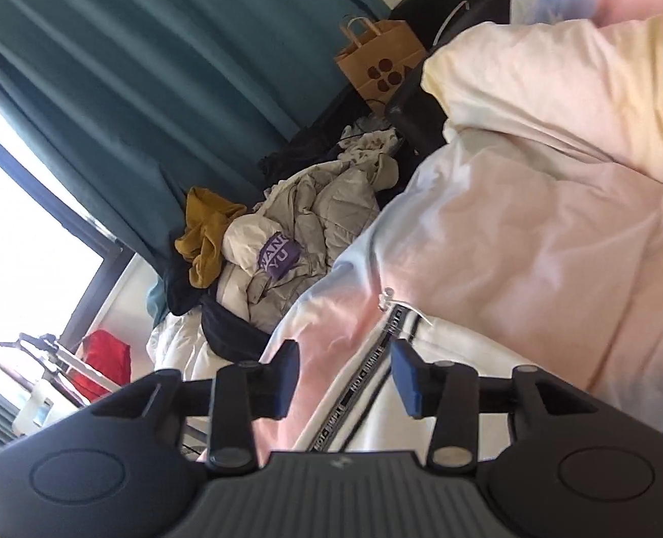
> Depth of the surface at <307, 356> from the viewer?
roughly 35.4 cm
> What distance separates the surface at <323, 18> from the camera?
roughly 127.9 cm
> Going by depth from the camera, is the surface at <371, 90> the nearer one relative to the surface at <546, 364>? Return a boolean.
false
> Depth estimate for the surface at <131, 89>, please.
roughly 109.9 cm
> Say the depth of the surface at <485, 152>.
roughly 34.3 cm
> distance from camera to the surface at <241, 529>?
roughly 4.1 cm
